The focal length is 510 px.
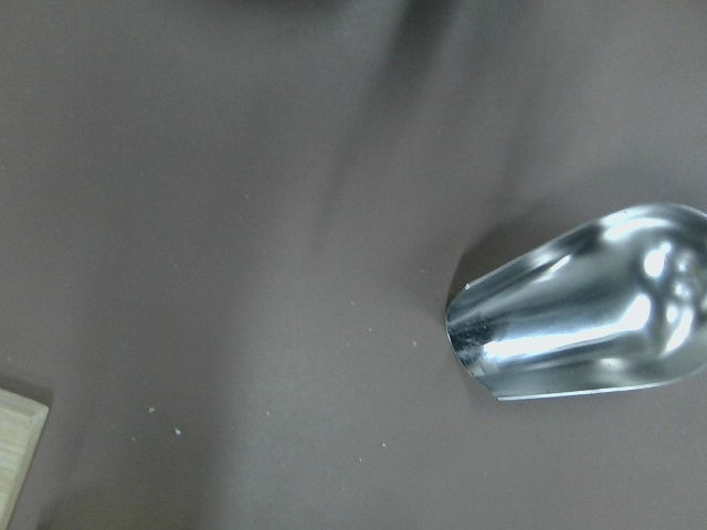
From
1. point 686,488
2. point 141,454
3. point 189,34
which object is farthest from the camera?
point 686,488

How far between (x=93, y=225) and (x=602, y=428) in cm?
31.8

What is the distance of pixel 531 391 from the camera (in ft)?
0.946

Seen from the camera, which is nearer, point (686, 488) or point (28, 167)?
point (28, 167)

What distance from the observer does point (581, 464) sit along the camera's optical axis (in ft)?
1.029

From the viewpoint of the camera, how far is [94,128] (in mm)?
268

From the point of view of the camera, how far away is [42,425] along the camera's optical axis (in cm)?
28.5

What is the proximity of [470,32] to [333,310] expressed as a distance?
0.170 m

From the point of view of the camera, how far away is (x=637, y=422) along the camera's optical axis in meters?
0.314

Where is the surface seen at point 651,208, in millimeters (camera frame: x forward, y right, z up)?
(258, 150, 28)

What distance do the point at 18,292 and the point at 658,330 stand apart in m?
0.350

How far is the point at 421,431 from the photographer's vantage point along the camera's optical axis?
30.3 cm

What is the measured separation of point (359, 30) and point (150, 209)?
14.7 centimetres

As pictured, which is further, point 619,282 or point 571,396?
point 571,396

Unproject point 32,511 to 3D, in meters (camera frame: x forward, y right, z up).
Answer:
(0.291, -0.185, -0.142)

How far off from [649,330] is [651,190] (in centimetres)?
8.2

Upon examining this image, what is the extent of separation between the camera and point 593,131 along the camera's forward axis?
11.40 inches

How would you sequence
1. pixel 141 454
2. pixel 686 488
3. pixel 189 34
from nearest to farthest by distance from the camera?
pixel 189 34 < pixel 141 454 < pixel 686 488

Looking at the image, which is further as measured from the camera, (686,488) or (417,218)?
(686,488)

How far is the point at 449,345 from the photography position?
0.977ft

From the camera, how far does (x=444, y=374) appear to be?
11.80 inches

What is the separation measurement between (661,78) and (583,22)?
0.183 ft

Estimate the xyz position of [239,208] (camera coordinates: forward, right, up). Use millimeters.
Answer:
(279, -63, 30)
